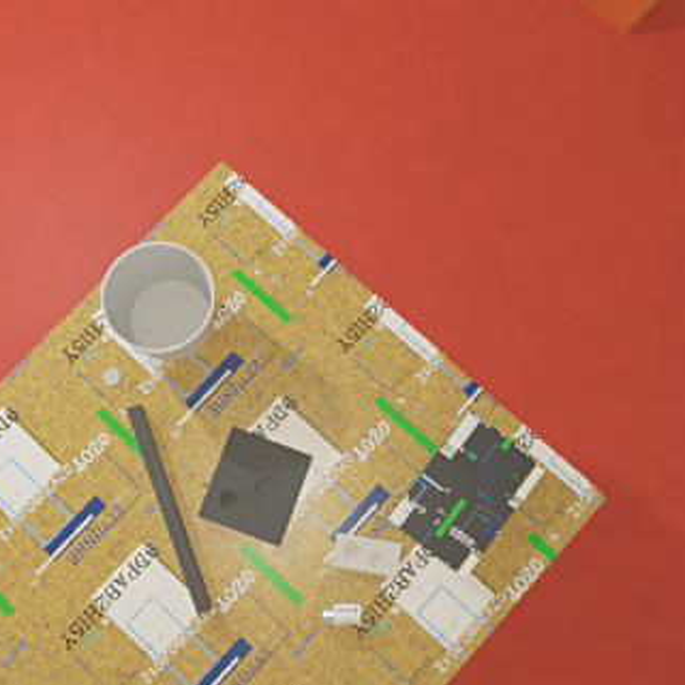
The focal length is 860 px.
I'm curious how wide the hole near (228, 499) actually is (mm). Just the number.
24
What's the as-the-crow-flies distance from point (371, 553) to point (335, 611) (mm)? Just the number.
90
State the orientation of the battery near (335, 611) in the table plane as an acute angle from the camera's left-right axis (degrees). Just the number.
2
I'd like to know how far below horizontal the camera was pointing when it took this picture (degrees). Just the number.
77
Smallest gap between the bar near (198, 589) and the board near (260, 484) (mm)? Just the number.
22
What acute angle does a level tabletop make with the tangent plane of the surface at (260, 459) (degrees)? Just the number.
1
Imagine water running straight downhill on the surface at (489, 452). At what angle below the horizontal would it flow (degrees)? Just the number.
0
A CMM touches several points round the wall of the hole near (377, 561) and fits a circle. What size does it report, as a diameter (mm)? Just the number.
22
